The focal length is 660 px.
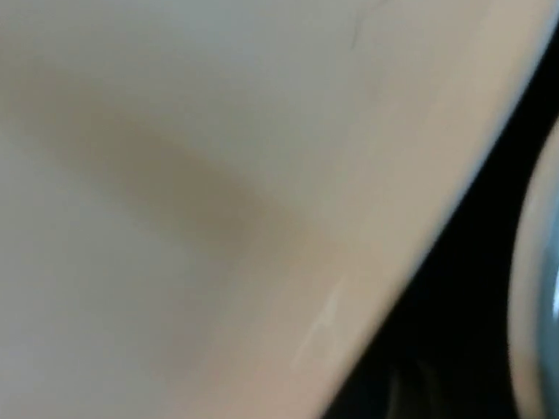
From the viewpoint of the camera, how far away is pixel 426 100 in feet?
0.377

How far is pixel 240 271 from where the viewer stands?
4.97 inches

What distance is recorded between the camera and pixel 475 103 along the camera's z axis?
11.4cm

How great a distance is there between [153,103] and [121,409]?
6.1 cm

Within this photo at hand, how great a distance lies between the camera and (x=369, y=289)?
0.122 meters

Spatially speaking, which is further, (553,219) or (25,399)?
(25,399)

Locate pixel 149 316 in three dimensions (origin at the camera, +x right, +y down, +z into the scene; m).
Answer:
(-0.025, 0.021, 0.129)

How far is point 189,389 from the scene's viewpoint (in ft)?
0.432

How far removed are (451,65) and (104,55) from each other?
2.37 inches

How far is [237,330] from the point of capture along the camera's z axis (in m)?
0.128

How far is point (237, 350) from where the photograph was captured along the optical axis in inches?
5.07

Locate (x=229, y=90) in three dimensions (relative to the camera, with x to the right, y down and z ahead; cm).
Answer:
(-0.9, -2.1, 11.9)

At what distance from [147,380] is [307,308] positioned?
36 millimetres

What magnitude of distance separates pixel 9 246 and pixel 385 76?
0.076 metres

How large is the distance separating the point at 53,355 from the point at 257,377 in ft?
0.132

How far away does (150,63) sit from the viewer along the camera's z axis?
4.67 inches

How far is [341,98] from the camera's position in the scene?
0.117m

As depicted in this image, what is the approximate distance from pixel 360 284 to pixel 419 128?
0.030 meters

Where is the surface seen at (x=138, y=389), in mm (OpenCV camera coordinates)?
(-28, 36, 132)
